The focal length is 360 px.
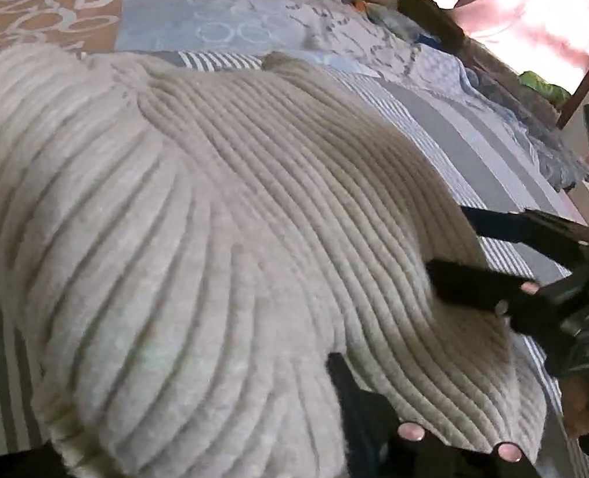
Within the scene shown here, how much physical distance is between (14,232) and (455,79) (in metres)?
1.576

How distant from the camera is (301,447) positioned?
2.78 inches

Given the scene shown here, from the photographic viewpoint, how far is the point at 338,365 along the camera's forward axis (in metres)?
0.104

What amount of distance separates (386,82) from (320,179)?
1.299 ft

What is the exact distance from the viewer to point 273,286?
99 millimetres

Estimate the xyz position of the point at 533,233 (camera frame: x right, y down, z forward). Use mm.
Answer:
(150, -7, 187)

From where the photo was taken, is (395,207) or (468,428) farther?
(395,207)

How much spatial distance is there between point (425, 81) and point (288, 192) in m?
1.229

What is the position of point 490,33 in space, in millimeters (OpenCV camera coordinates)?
(1183, -1202, 1600)

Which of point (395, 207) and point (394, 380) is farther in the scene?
point (395, 207)

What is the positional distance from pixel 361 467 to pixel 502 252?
0.281 metres

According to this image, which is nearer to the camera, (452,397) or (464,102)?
(452,397)

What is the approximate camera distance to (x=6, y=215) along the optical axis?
70mm

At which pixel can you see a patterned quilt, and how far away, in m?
(135, 18), 0.727 m

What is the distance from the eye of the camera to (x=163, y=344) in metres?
0.066

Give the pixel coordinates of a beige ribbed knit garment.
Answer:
[180,238]

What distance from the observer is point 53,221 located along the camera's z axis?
0.069 meters

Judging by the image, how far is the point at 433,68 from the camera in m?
1.222

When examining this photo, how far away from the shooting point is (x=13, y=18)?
1.981ft
